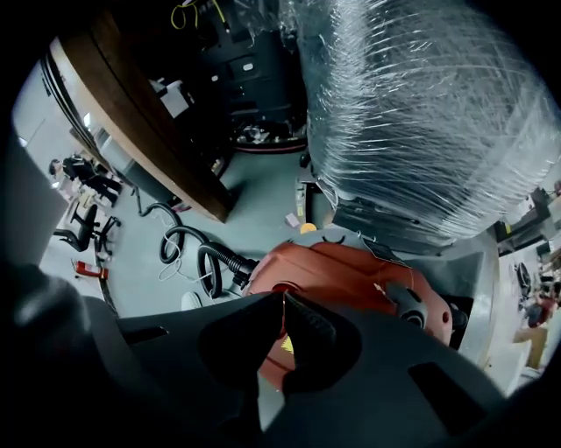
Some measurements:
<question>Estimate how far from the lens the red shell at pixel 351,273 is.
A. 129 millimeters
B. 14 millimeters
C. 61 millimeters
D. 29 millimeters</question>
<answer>A.</answer>
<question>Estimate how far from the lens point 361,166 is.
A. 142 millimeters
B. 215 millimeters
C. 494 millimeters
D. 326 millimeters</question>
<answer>B.</answer>
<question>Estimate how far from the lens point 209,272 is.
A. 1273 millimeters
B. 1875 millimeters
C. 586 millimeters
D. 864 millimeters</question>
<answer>C.</answer>
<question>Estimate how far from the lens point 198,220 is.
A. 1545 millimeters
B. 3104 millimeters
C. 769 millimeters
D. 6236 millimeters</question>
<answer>C.</answer>
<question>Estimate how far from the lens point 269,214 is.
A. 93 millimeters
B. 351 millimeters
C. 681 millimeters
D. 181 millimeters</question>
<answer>C.</answer>
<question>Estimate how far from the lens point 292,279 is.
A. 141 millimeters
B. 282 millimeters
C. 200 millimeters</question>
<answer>A.</answer>
